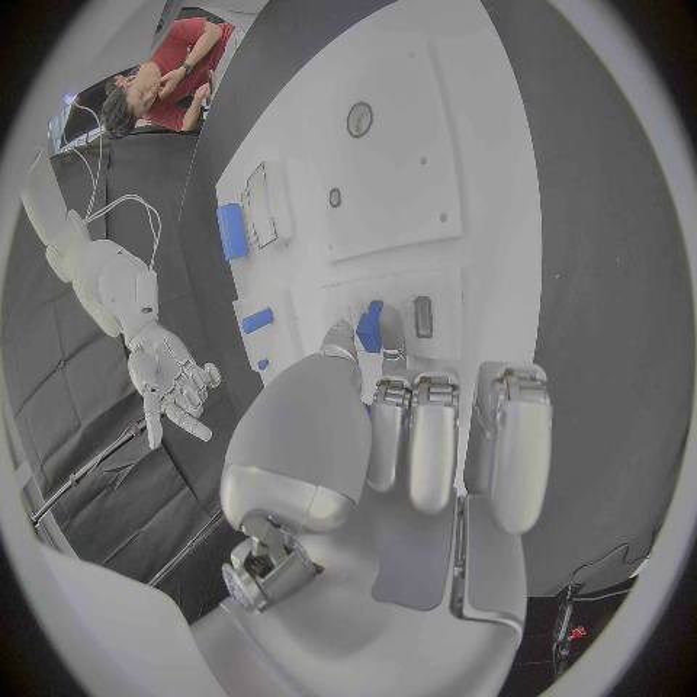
the small blue peg at pixel 371,324 depth estimate (centimeters): 13
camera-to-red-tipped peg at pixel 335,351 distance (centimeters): Not visible.
